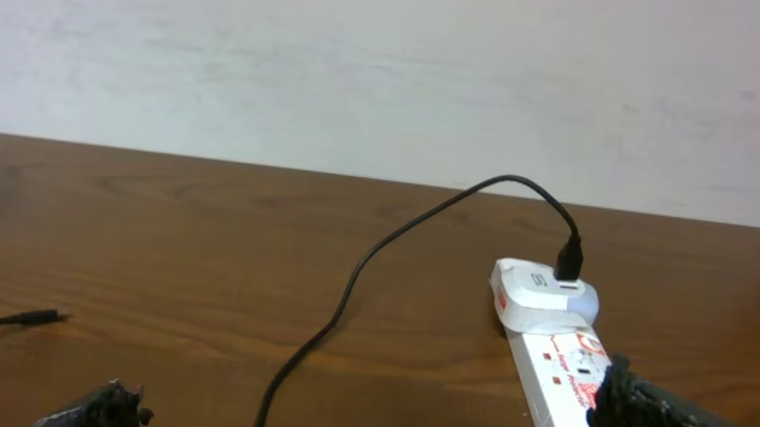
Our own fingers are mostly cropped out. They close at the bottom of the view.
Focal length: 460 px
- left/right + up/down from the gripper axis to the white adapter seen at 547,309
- 136 mm right / 100 mm down
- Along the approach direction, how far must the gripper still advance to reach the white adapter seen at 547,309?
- 208 mm
